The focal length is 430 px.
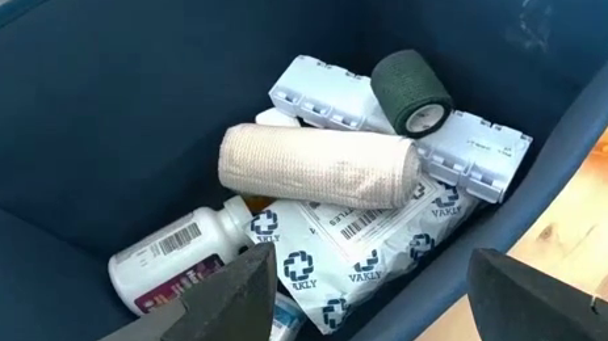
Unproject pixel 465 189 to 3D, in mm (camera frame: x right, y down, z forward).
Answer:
(128, 15, 328)

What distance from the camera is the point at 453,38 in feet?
1.107

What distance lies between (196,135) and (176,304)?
0.344 meters

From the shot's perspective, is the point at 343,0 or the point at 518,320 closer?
the point at 518,320

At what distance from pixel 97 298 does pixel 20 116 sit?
0.489 feet

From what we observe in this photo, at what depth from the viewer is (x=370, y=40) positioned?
17.02 inches

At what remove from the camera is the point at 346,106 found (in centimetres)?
37.0

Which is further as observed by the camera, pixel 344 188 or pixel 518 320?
pixel 344 188

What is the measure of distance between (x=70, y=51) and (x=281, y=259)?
21.3 cm

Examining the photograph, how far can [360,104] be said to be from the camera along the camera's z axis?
36.7 centimetres

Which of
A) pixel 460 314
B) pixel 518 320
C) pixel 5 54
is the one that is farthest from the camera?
pixel 460 314

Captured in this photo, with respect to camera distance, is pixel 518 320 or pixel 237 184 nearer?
pixel 518 320

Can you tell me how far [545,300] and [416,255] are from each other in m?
0.264

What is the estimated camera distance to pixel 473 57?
33.0 centimetres

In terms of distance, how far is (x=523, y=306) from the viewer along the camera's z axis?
0.245ft

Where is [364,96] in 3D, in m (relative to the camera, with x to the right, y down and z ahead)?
(0.053, -0.064, 0.370)

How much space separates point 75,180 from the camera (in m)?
0.357

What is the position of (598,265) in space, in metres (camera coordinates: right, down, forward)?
(0.270, 0.087, 0.367)

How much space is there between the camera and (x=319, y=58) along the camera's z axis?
17.12 inches

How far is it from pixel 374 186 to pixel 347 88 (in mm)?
115

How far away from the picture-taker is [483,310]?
91mm

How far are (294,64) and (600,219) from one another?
1.086 ft

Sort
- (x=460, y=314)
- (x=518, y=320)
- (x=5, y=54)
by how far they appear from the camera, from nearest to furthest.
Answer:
(x=518, y=320), (x=5, y=54), (x=460, y=314)
